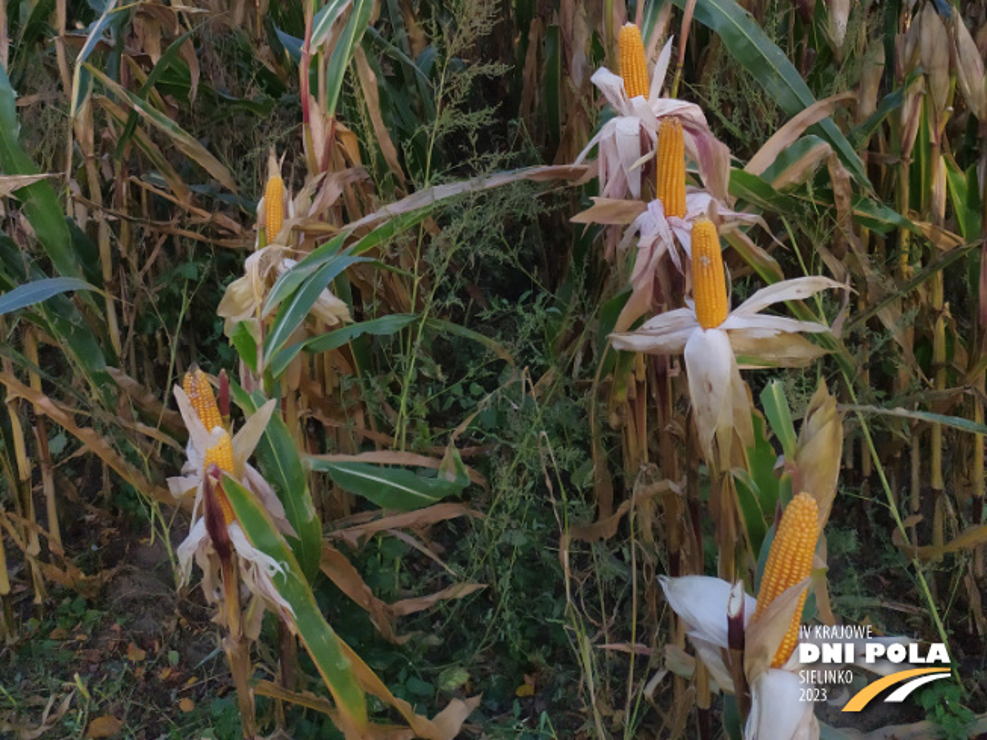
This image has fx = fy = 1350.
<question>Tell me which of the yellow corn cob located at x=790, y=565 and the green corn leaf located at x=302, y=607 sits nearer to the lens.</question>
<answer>The yellow corn cob.</answer>
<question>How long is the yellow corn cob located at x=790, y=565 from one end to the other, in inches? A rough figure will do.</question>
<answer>7 in.</answer>
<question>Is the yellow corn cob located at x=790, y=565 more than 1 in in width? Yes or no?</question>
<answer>Yes.</answer>
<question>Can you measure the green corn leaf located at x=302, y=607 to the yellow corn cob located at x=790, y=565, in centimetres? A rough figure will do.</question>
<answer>57 cm.</answer>
